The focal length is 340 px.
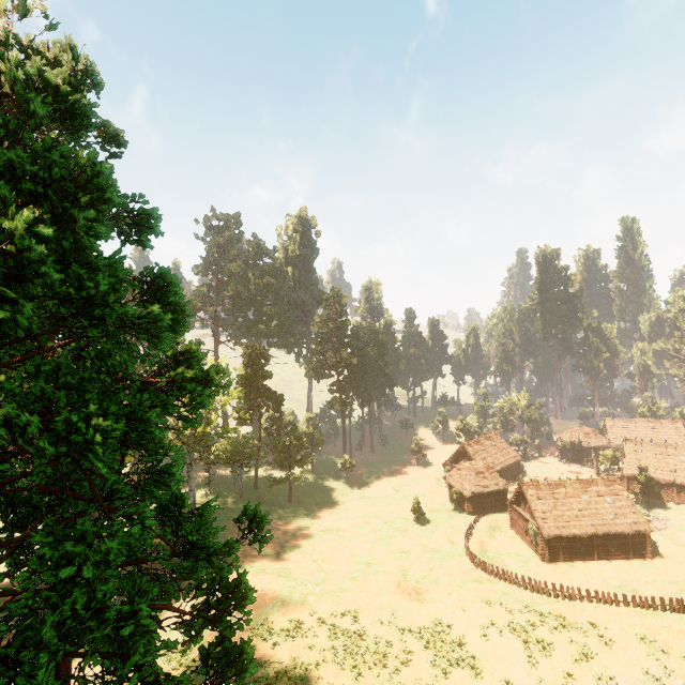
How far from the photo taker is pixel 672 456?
52281 mm

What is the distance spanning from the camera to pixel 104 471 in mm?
5406

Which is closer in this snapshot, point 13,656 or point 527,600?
point 13,656

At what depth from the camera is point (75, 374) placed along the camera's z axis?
727 cm

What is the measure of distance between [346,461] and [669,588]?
142 ft

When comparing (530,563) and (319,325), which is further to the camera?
(319,325)

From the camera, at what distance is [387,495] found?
5812 cm

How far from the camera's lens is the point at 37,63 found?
22.7 feet

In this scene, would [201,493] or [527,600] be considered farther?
[201,493]

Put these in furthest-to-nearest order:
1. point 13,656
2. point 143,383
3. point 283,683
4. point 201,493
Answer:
1. point 201,493
2. point 283,683
3. point 143,383
4. point 13,656

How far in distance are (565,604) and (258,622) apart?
26682 millimetres

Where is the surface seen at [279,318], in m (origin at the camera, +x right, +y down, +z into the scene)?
(-13.70, -5.27, 74.94)

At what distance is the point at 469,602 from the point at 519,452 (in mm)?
49966

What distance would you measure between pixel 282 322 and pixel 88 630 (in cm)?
6948

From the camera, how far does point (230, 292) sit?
69.2m

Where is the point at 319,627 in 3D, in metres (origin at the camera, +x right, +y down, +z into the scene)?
(-1.98, 24.50, 29.42)

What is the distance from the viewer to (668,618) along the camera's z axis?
2669 centimetres

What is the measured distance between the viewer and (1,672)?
5883 mm

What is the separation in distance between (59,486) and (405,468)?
70.0 meters

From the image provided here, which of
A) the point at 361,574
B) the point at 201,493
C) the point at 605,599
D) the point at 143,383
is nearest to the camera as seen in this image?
the point at 143,383

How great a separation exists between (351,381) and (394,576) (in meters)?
40.5

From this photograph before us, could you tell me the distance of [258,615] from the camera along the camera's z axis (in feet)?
102

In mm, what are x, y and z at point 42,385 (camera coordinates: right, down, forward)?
(-5783, 835, 6598)
